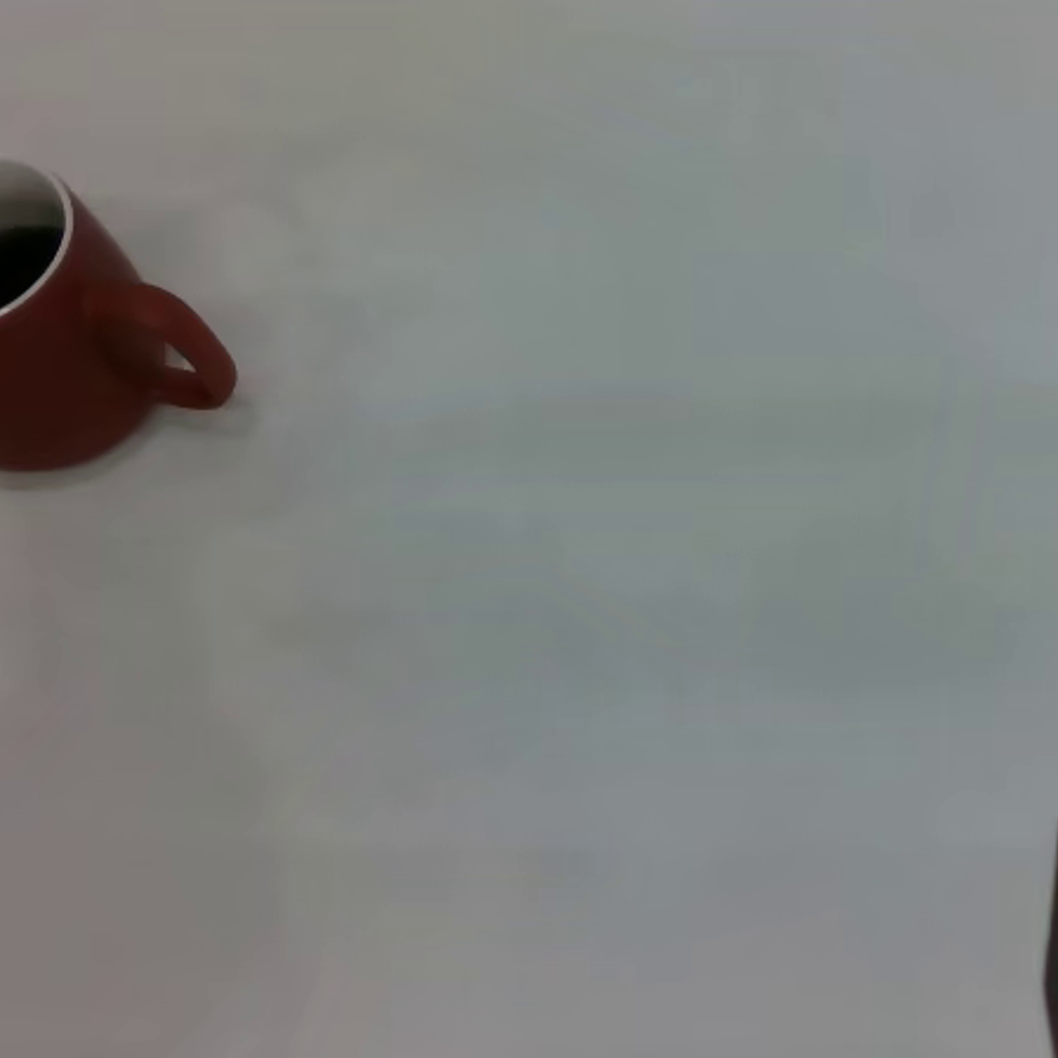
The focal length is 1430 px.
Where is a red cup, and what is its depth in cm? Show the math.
Location: (57, 373)
Edge pixels: (87, 208), (87, 460)
Size in the image = 460 - 208 = 252 px
Actual size ~ 9.3 cm
Distance = focal length * actual size / size in the image = 1430 * 9.3 / 252 = 52.8 cm
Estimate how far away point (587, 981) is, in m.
0.449
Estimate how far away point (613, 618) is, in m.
0.508
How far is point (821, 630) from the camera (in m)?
0.506
